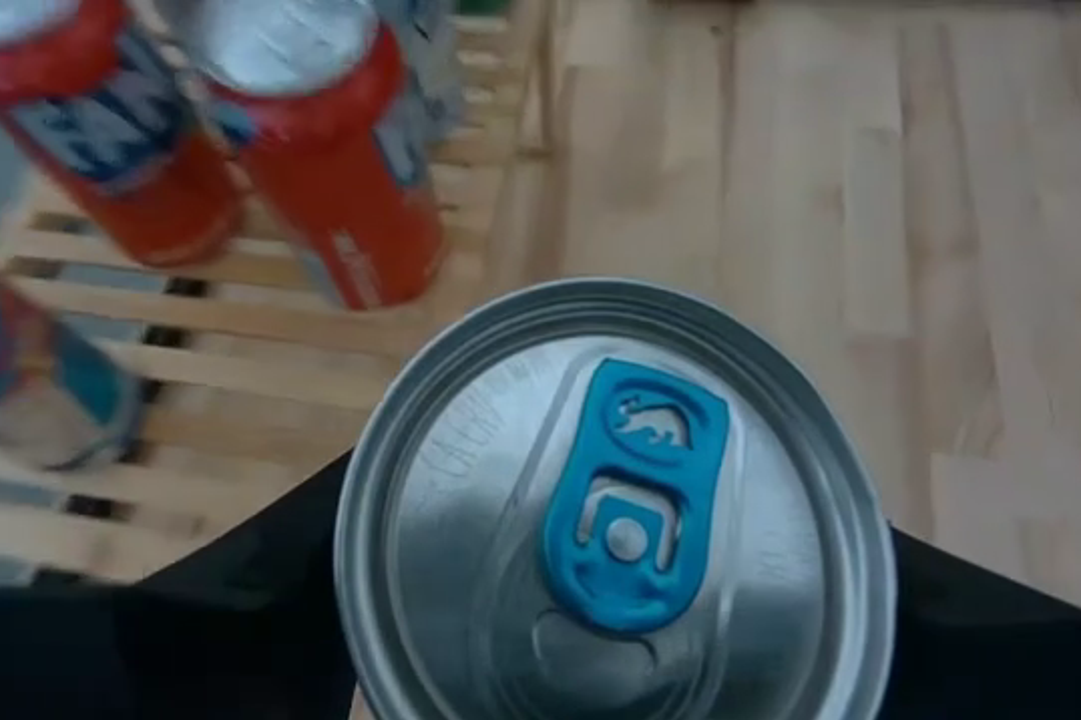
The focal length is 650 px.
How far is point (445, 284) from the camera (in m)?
0.294
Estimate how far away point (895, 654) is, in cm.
6.3
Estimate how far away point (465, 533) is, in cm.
6.7
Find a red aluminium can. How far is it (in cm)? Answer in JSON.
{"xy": [57, 61], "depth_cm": 21.2}
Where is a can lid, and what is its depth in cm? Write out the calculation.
Pixel: (276, 47)
Edges: (187, 47), (368, 47)
Apparent span = 368 - 187 = 181 px
Actual span: about 5.4 cm
Distance = focal length * actual span / apparent span = 650 * 5.4 / 181 = 19.4 cm
